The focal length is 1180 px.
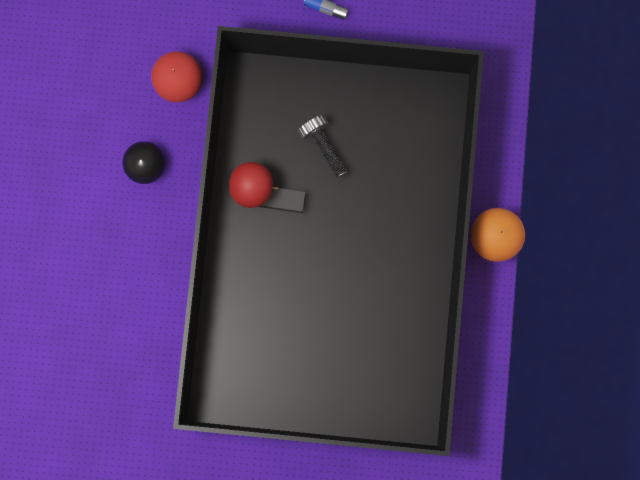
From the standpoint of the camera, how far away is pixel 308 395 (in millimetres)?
1821

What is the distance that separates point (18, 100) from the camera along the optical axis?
1.875 m

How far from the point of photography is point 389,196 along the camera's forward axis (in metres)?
1.855

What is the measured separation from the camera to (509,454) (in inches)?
105.45

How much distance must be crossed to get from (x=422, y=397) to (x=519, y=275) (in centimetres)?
96.4

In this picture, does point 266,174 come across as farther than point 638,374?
No

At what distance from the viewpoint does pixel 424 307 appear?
72.28 inches

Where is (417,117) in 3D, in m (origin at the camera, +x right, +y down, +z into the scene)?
(0.155, -0.194, 1.868)

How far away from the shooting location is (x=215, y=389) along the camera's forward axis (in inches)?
71.75

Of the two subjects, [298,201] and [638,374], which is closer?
[298,201]

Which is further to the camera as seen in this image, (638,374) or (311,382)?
(638,374)

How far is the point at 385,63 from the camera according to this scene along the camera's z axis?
73.26 inches

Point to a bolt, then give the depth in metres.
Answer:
[323,143], 1.834 metres

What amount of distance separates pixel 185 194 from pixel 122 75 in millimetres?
218

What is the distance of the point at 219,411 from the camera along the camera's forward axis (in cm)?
181.9

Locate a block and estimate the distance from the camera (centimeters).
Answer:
[286, 200], 183.3 centimeters

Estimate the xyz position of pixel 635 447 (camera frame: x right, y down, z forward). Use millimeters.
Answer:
(718, 472, 2680)

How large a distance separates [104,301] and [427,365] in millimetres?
513

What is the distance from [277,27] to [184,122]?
214 millimetres
